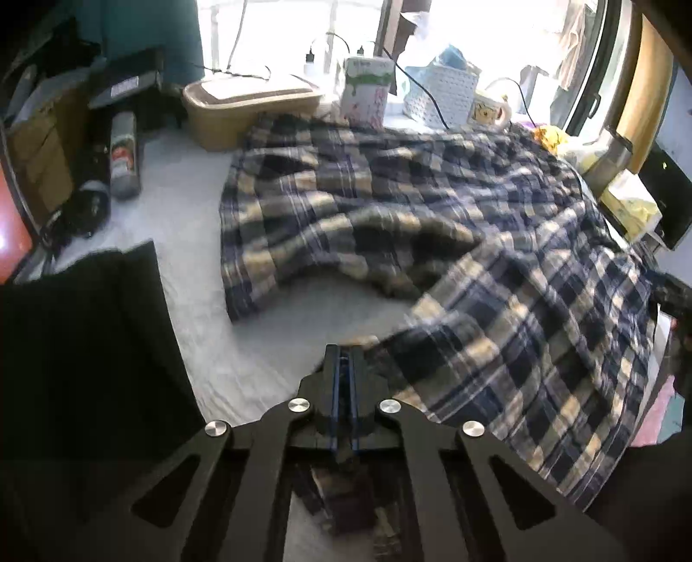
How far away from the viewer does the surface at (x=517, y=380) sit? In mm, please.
119 mm
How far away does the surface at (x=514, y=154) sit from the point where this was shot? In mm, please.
290 mm
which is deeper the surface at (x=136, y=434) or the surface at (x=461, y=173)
the surface at (x=461, y=173)
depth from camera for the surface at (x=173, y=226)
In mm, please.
177 mm
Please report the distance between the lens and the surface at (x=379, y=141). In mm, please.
258 mm
